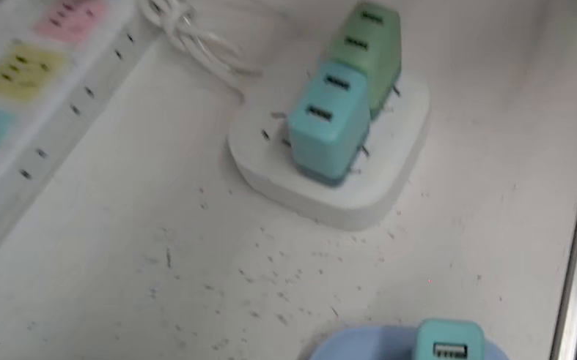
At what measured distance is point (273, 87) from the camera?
0.991ft

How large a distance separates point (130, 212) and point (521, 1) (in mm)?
293

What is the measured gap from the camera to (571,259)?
0.250 meters

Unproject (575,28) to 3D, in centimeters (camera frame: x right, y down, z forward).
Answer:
(20.6, -10.4, 31.6)

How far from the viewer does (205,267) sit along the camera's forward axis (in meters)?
0.292

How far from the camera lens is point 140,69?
366 millimetres

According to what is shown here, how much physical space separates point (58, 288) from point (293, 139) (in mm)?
149

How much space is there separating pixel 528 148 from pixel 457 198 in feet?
0.189

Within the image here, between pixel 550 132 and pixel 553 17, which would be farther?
pixel 553 17

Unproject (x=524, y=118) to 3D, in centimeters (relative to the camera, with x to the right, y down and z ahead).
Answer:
(15.2, -3.8, 29.3)

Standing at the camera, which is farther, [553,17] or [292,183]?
[553,17]

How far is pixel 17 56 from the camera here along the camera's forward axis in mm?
344

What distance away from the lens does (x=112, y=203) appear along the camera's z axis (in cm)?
32.2

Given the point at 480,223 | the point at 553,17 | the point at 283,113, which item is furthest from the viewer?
the point at 553,17

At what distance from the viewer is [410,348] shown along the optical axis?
22.0 centimetres

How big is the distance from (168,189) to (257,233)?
60mm

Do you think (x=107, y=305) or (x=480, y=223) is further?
(x=107, y=305)

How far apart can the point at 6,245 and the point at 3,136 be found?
55 mm

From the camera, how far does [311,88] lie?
23.9 centimetres

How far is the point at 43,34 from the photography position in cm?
35.0

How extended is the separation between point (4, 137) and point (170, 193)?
3.32 inches

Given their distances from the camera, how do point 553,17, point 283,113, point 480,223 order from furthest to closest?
point 553,17 → point 283,113 → point 480,223

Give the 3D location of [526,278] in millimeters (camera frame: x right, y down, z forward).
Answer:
(129, 51, 249)
